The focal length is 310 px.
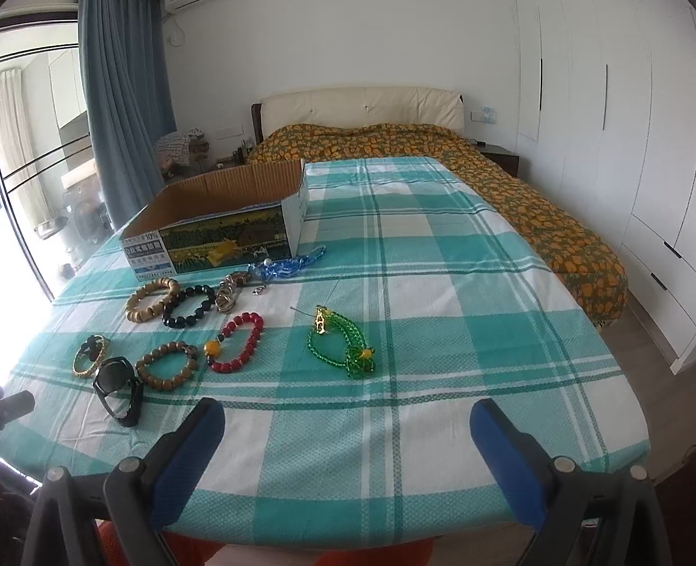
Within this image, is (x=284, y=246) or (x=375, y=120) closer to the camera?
(x=284, y=246)

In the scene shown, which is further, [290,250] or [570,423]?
[290,250]

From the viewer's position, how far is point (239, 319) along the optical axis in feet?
1.016

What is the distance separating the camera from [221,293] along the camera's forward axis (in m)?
0.348

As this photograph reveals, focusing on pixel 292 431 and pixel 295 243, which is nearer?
pixel 292 431

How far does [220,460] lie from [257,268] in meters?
0.255

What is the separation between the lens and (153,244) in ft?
1.218

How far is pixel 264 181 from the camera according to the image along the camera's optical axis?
0.526 m

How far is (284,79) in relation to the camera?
2079mm

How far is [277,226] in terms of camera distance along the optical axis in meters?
0.374

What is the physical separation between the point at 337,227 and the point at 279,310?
198mm

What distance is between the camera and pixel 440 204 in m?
0.525

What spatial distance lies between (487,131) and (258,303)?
281.6 centimetres

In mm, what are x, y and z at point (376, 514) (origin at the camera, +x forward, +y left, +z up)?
(152, -19, -145)

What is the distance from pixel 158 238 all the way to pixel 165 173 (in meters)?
2.097

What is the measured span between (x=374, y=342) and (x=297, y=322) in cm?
8.3

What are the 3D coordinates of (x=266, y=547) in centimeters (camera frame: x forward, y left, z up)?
(14.3, 5.6, -17.8)

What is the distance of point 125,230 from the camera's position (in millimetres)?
390

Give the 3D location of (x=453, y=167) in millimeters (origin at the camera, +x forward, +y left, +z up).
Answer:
(1697, -641, 718)

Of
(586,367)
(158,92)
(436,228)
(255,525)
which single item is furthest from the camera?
(158,92)

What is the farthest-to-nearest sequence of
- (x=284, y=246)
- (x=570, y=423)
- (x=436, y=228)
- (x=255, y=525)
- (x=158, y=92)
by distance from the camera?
(x=158, y=92) > (x=436, y=228) > (x=284, y=246) > (x=570, y=423) > (x=255, y=525)

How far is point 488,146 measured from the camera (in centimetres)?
234.4

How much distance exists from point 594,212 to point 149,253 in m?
2.299
